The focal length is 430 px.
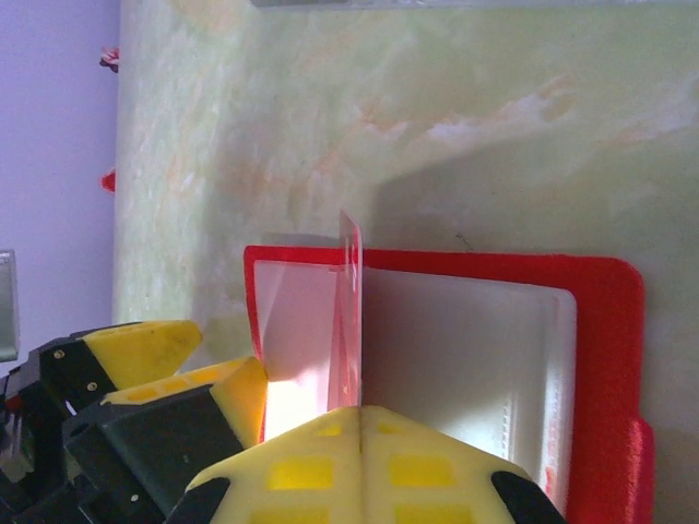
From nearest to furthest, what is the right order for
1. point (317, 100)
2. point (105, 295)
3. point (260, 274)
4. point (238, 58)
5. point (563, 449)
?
point (563, 449) < point (317, 100) < point (260, 274) < point (238, 58) < point (105, 295)

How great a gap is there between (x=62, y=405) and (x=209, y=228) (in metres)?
0.122

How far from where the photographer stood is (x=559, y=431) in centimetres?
8.9

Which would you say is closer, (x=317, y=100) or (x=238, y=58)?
(x=317, y=100)

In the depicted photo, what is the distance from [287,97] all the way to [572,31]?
128mm

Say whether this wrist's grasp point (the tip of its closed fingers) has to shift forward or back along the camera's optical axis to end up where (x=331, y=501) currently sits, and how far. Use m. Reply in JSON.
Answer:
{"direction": "back", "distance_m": 0.035}

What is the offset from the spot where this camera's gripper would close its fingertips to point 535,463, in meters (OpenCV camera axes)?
(0.039, 0.008, 0.001)

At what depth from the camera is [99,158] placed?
1.984ft

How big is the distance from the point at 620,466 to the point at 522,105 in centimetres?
8.1

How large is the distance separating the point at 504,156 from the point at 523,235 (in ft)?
0.067

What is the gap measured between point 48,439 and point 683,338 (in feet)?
0.744

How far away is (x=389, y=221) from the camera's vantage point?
13.8 centimetres

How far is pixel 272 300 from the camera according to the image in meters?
0.185

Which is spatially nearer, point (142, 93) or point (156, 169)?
point (156, 169)

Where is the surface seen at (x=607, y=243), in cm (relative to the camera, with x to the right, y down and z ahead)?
(5.2, -0.4, 8.6)

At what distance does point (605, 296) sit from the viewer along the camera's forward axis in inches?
3.33

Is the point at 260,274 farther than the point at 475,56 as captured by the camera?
Yes

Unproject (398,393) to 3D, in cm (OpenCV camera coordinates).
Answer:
(1.4, 3.9, 12.8)

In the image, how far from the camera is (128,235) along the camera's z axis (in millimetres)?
467

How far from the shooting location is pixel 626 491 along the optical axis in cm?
8.0

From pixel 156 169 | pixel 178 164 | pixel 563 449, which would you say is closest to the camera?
pixel 563 449

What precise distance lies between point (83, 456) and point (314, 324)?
0.086 metres

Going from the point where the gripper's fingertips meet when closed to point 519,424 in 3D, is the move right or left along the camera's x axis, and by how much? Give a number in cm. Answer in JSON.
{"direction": "right", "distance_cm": 3.7}

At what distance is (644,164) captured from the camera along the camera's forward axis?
8.1 cm

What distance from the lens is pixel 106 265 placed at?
0.616m

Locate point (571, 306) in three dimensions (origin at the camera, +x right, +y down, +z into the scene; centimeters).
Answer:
(4.6, 0.9, 8.9)

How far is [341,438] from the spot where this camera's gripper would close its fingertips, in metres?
0.018
